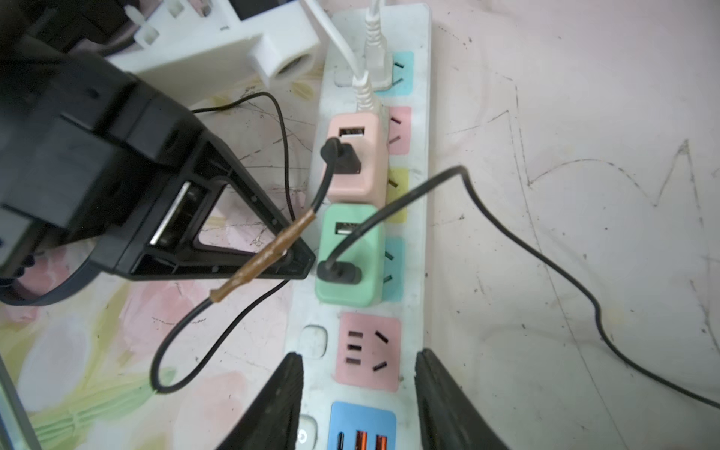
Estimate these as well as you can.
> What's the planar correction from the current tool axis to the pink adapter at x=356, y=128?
You'd move 0.1 centimetres left and 7.1 centimetres up.
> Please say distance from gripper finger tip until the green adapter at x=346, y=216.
That's about 5.6 centimetres.
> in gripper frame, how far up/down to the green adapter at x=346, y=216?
It's 4.0 centimetres up.
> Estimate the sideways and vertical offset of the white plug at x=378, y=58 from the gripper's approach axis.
It's 1.3 centimetres right and 10.3 centimetres up.
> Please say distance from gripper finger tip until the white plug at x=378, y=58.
That's about 16.1 centimetres.
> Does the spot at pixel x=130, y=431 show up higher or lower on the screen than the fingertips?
The spot at pixel x=130, y=431 is lower in the picture.
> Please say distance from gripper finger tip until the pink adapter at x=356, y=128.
That's about 9.8 centimetres.
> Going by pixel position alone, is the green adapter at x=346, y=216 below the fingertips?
No.
